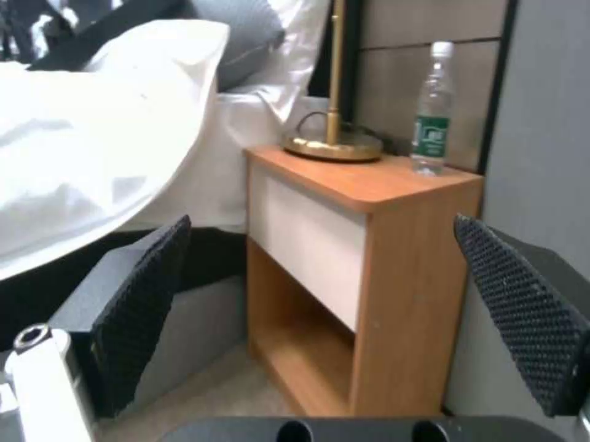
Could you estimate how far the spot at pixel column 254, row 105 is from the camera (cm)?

around 68.4 centimeters

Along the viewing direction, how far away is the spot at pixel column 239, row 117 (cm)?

around 66.7 centimeters

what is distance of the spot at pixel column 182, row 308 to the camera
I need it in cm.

around 68.2 centimeters

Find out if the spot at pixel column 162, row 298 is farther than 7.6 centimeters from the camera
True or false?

true

